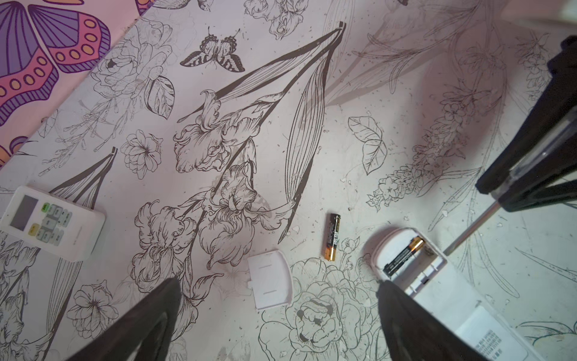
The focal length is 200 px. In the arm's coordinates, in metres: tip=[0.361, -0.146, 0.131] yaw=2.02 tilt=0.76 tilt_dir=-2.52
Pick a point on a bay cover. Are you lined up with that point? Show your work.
Bay cover: pixel (270, 278)
Where the gripper would land if lowered straight down: (294, 263)
Error right in the picture ≈ -0.023 m
Error up in the picture ≈ -0.014 m
Picture right, in the arm's axes = (cos(yaw), sin(yaw)) = (cos(2.02), sin(2.02)) = (-0.434, 0.901)
Picture up, in the arm's axes = (-sin(yaw), cos(yaw)) = (-0.901, -0.434)
Move = error right × picture right + error up × picture up = -0.023 × (-0.434, 0.901) + (-0.014) × (-0.901, -0.434) = (0.023, -0.015) m
Target = tip + move = (0.361, -0.146) + (0.023, -0.015) = (0.384, -0.161) m
Distance to move = √(0.023² + (-0.015)²) = 0.027 m
Lined up (within 0.02 m)? 0.027 ≥ 0.02, so no
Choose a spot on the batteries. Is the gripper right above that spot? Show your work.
Batteries: pixel (404, 256)
Where the gripper would land if lowered straight down: (294, 263)
Error right in the picture ≈ 0.106 m
Error up in the picture ≈ 0.006 m
Picture right, in the arm's axes = (cos(yaw), sin(yaw)) = (cos(2.02), sin(2.02)) = (-0.434, 0.901)
Picture up, in the arm's axes = (-sin(yaw), cos(yaw)) = (-0.901, -0.434)
Move = error right × picture right + error up × picture up = 0.106 × (-0.434, 0.901) + 0.006 × (-0.901, -0.434) = (-0.051, 0.093) m
Target = tip + move = (0.361, -0.146) + (-0.051, 0.093) = (0.310, -0.053) m
Distance to move = √((-0.051)² + 0.093²) = 0.106 m
Lined up (within 0.02 m)? 0.106 ≥ 0.02, so no
